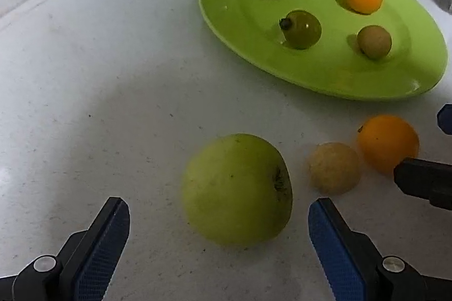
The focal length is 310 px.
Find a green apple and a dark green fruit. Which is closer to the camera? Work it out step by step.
Green apple: pixel (236, 188), depth ≈ 11.3 cm
Dark green fruit: pixel (302, 29), depth ≈ 20.7 cm
Comparison: 11.3 < 20.7
Closer: green apple
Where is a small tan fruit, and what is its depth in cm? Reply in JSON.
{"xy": [335, 168], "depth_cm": 14.5}
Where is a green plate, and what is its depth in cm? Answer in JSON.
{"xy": [416, 61], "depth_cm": 20.9}
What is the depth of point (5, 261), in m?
0.13
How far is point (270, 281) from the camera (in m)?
0.13
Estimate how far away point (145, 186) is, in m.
0.16
